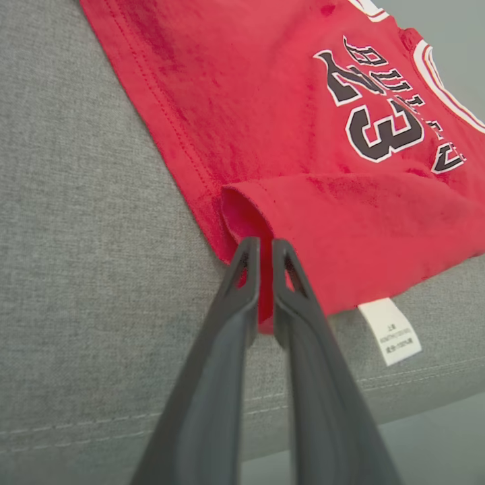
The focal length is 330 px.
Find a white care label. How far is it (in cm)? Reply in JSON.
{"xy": [393, 331], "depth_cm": 16.4}
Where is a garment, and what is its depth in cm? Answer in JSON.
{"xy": [327, 152], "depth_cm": 20.2}
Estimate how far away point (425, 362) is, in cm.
21.1
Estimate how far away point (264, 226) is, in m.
0.14
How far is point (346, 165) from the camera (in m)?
0.21
